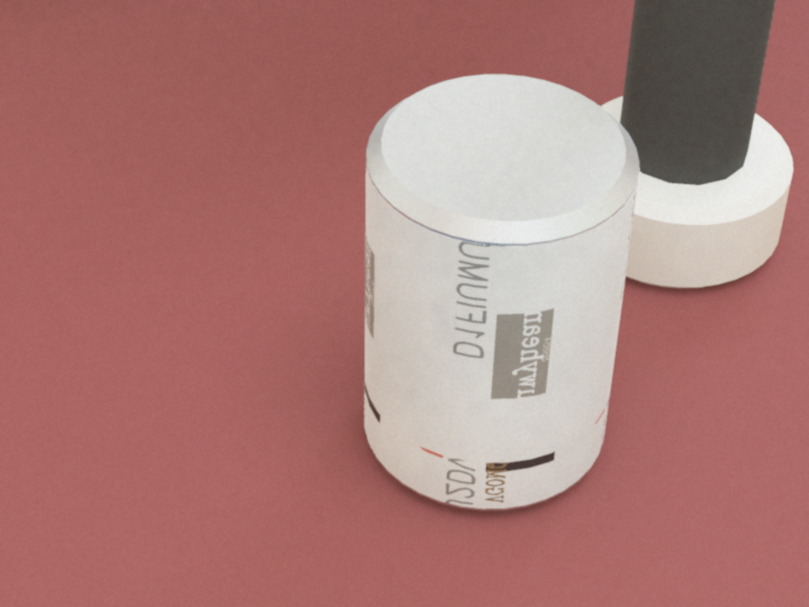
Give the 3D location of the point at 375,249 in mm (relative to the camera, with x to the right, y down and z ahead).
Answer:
(-8, -15, 494)

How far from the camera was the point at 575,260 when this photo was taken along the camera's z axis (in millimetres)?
473

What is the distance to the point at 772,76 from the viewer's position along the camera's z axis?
0.71 m

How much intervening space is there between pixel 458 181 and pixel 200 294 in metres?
0.16

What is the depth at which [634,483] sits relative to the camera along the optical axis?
1.789ft

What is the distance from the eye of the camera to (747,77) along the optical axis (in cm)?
57.6

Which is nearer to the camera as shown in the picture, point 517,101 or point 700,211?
point 517,101

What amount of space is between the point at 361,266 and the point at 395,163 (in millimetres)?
140

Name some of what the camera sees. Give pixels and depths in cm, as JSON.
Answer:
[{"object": "can", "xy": [494, 287], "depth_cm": 47.3}]

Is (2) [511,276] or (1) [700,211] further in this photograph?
(1) [700,211]

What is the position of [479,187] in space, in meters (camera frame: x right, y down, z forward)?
(0.020, -0.030, 0.473)

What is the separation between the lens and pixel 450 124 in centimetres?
49.4

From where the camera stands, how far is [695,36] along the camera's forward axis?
560 millimetres

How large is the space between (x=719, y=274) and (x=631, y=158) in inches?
5.12

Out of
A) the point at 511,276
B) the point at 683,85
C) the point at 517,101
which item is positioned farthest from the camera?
the point at 683,85

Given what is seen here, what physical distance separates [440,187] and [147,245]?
180mm

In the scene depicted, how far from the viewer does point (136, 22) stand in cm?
72.8

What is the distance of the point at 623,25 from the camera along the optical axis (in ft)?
2.40
